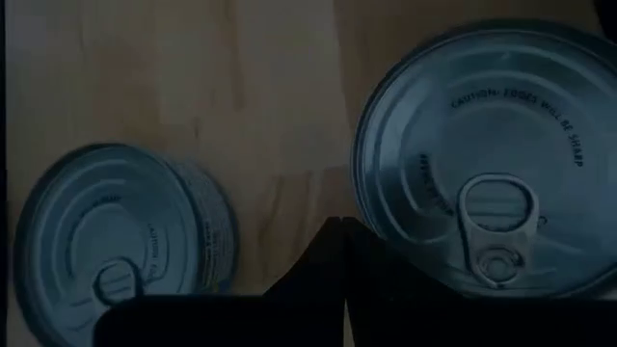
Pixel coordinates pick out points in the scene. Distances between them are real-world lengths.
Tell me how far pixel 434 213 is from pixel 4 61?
0.25 meters

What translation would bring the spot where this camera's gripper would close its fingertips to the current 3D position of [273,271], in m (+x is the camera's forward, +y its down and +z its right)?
(0.027, 0.023, -0.027)

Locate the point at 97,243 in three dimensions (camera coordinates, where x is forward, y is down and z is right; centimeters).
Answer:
(12.2, 2.7, -8.4)

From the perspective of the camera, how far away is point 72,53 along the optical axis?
175mm

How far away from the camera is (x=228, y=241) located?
0.429 feet

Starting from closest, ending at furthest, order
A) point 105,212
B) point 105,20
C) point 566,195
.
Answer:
point 566,195 → point 105,212 → point 105,20

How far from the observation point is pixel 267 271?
13.6 cm

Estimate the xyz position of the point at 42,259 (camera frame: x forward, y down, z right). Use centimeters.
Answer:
(12.5, 3.4, -10.9)

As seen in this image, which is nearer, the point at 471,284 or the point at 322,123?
the point at 471,284

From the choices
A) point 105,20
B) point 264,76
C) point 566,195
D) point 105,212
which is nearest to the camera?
point 566,195

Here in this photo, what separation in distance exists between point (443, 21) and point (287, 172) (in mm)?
92

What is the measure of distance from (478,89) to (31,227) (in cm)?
18.0

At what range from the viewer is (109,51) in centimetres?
16.9

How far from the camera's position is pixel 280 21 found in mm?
148

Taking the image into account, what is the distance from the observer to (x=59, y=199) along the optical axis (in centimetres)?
12.7

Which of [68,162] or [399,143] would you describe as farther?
[68,162]

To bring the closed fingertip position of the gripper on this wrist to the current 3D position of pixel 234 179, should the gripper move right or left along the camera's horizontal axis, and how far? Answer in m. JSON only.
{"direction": "left", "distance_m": 0.045}

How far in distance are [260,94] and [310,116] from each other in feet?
0.09

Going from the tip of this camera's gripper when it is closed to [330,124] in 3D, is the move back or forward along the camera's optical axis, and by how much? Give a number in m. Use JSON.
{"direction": "forward", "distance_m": 0.028}

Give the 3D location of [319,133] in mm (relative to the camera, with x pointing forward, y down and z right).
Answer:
(138, -18, 4)

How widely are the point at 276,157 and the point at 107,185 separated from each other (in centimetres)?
6.9

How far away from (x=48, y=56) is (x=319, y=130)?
0.550 feet

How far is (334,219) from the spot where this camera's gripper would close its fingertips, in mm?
9

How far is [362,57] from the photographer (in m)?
0.14

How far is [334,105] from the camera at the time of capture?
0.14 metres

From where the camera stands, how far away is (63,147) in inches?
6.65

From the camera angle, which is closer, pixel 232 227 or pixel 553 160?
pixel 553 160
